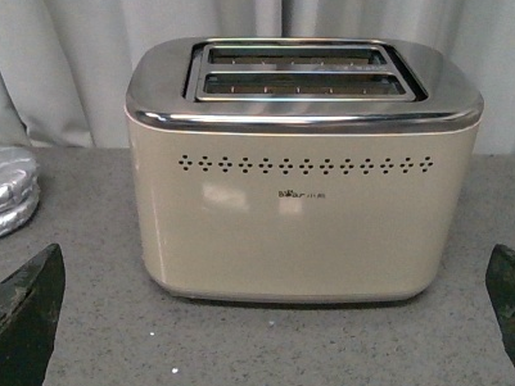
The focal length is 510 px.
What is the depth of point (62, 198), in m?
0.545
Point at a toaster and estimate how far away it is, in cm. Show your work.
Position in the image: (302, 177)
Endpoints: (133, 169), (465, 172)
Span in the image = sqrt((465 - 133)^2 + (172 - 169)^2) = 332 px
Actual span: about 22.6 cm
Distance = focal length * actual span / span in the image = 510 * 22.6 / 332 = 34.7 cm
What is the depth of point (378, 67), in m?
0.393
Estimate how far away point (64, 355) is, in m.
0.377
